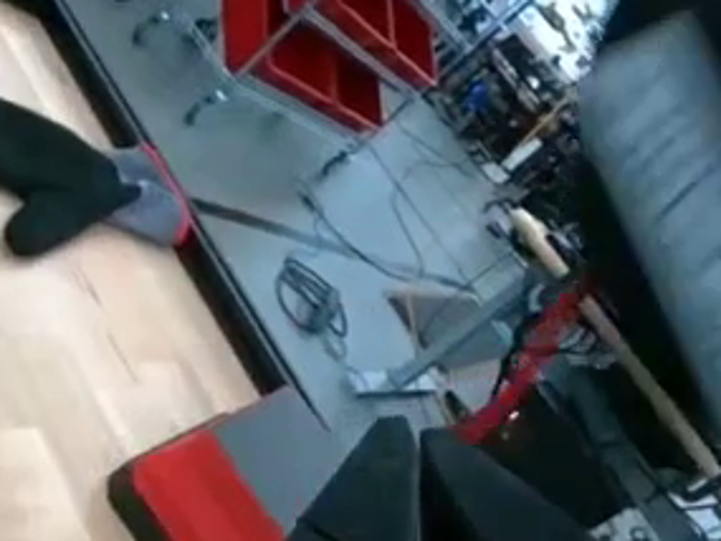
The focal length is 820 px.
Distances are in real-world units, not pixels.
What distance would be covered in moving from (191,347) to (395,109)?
3801 millimetres

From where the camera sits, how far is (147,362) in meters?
0.43

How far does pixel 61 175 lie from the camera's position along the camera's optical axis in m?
0.45

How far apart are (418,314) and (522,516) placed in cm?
359.5

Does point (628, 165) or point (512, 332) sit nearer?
point (628, 165)

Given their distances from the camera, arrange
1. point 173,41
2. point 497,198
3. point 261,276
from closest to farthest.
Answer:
point 261,276, point 173,41, point 497,198

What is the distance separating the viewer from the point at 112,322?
1.395 feet

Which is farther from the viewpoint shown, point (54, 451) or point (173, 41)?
point (173, 41)

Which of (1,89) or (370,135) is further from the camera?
(370,135)

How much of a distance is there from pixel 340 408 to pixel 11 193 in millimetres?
2084

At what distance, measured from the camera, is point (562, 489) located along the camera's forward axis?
7.752 feet

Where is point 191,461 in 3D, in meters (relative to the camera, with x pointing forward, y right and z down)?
(0.332, -0.070, 0.079)

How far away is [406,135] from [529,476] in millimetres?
3505

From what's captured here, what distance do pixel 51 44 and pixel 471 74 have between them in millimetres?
5451

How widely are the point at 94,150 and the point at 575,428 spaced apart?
6.910ft

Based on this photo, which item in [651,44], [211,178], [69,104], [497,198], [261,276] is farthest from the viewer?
[497,198]

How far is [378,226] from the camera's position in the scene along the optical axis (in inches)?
163.84

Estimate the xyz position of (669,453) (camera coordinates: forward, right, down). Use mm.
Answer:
(2406, 908, 543)

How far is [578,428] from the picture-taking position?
239.0cm

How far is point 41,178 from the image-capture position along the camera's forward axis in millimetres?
438

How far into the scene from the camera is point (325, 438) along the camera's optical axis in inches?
15.86

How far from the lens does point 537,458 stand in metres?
2.42

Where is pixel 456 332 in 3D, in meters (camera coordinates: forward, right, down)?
(2.933, 0.341, 0.225)
